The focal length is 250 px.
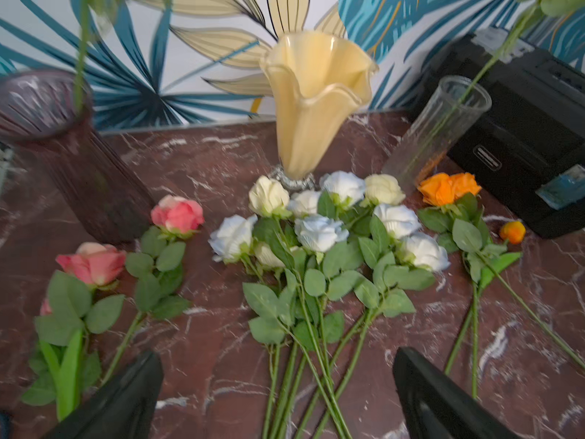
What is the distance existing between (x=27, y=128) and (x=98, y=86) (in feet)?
0.837

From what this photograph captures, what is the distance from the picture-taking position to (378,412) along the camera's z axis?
341 mm

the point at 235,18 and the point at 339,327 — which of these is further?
the point at 235,18

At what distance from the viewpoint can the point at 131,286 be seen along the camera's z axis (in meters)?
0.358

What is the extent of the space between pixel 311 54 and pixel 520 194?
0.508 metres

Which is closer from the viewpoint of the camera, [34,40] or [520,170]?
[34,40]

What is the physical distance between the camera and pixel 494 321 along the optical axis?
0.439 m

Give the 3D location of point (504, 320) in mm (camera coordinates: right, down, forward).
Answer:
(358, 160, 442)

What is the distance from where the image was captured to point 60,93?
248 mm

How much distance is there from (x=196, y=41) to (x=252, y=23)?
0.344ft

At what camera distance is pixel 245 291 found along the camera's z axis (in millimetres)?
344

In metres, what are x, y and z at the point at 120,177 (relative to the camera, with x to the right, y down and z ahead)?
(-0.228, -0.051, 0.311)

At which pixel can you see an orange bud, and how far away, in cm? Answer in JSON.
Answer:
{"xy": [512, 231], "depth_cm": 50.8}

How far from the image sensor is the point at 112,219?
334 mm

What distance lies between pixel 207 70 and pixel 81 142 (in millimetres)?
314

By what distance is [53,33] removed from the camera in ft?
1.173

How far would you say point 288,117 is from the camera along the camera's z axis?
33.2cm

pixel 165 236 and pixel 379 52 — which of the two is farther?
pixel 379 52
